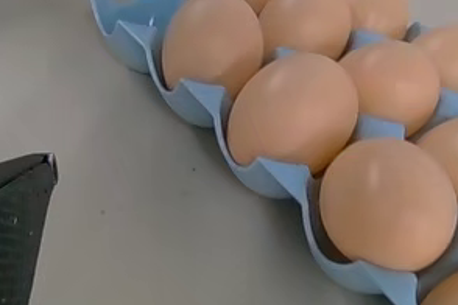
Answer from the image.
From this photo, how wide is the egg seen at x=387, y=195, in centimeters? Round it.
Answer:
~4 cm.
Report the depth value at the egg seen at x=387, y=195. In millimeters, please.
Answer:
~187 mm.
